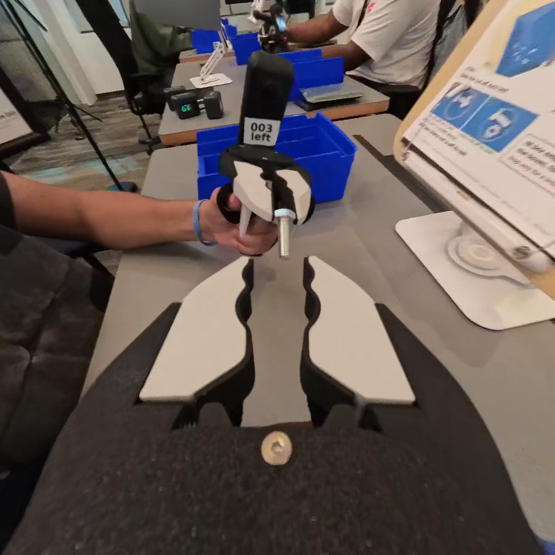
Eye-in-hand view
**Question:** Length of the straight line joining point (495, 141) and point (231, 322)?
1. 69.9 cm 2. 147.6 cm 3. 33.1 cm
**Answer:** 3

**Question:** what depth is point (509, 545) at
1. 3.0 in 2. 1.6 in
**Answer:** 2

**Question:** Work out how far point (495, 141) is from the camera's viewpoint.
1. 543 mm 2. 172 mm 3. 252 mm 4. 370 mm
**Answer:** 3

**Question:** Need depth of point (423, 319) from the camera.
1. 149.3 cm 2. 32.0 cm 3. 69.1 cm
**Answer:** 2

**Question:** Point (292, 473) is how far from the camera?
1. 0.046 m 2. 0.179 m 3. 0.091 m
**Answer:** 1

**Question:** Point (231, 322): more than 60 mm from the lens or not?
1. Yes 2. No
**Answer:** 1

